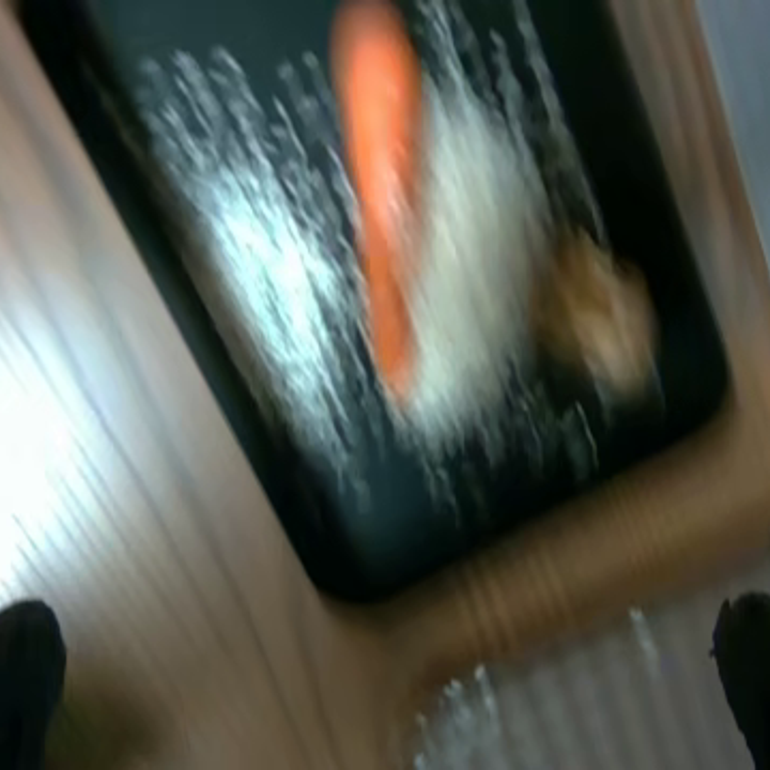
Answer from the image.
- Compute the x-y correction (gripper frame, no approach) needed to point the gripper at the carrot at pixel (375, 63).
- Left 0.2 inches, up 2.6 inches
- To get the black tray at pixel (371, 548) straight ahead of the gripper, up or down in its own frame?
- Down
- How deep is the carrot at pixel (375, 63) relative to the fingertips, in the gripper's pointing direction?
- About 8.0 inches
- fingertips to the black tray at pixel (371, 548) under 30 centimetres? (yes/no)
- Yes
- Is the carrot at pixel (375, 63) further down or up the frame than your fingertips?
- Up
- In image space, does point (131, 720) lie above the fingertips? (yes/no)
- No
